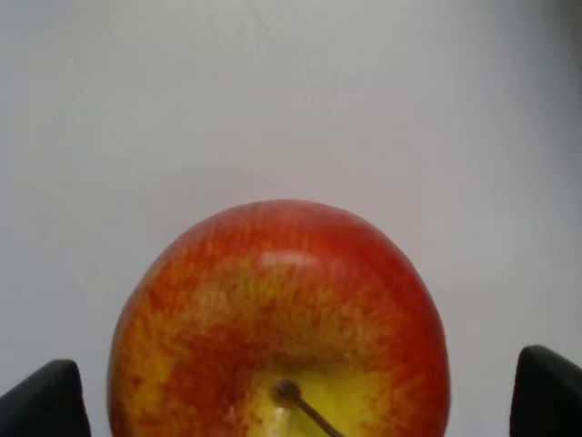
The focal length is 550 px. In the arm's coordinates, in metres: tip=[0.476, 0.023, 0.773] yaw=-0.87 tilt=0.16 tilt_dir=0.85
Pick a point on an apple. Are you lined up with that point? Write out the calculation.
Apple: at (277, 309)
Going straight down, the gripper lands at: (309, 363)
Gap right in the image ≈ -0.006 m
Gap up in the image ≈ 0.016 m
Image right, in the arm's axes = (cos(yaw), sin(yaw)) = (cos(-0.87), sin(-0.87)) = (0.645, -0.764)
Image up, in the arm's axes = (-sin(yaw), cos(yaw)) = (0.764, 0.645)
Move = gap right × image right + gap up × image up = -0.006 × (0.645, -0.764) + 0.016 × (0.764, 0.645) = (0.008, 0.015) m
Target = tip + move = (0.476, 0.023) + (0.008, 0.015) = (0.484, 0.038) m
Length of the move = √(0.008² + 0.015²) = 0.017 m
Lined up (within 0.02 m)? 0.017 < 0.02, so yes
